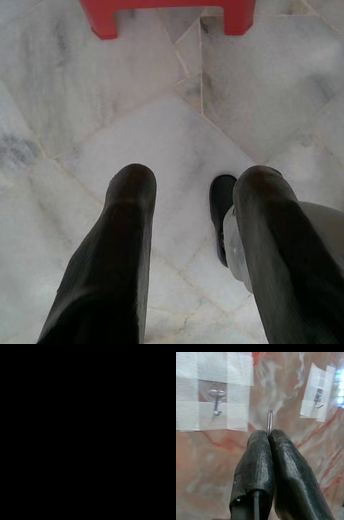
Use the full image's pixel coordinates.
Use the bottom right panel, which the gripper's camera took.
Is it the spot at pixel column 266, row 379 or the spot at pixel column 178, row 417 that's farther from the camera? The spot at pixel column 266, row 379.
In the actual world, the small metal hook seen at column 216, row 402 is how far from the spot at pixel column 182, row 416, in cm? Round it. 4 cm.
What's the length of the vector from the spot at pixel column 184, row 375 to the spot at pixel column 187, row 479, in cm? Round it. 13 cm.
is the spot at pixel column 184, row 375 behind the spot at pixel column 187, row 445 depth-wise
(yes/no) No.
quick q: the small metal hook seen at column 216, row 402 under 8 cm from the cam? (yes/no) No.
